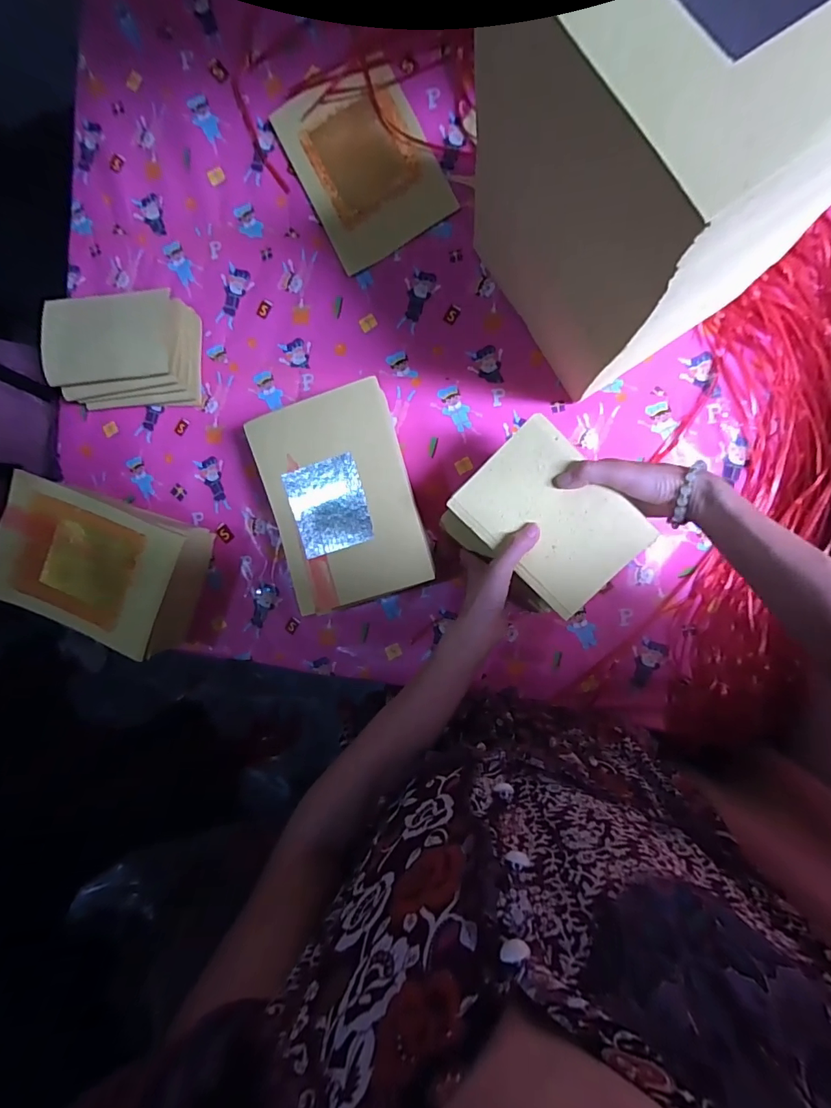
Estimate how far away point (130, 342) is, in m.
0.56
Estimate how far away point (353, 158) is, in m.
0.58
